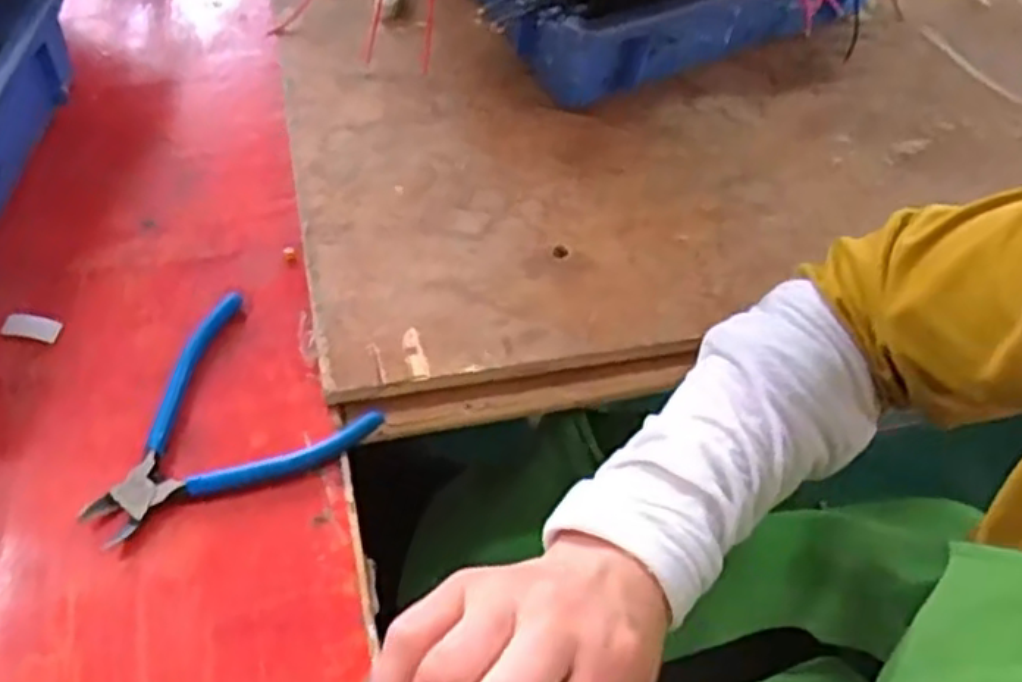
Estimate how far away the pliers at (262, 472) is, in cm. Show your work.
Edge pixels: (81, 518), (383, 415)
Real size parallel to the image plane ~ 16.8 cm
Size in the image = sqrt((383 - 81)**2 + (518 - 415)**2) = 319 px
Focal length ~ 890 px
Distance = focal length * real size / size in the image = 890 * 16.8 / 319 = 46.9 cm
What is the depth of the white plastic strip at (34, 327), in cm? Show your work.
Edge pixels: (3, 322), (60, 333)
Real size parallel to the image plane ~ 3.3 cm
Size in the image = sqrt((60 - 3)**2 + (333 - 322)**2) = 58 px
Distance = focal length * real size / size in the image = 890 * 3.3 / 58 = 50.6 cm
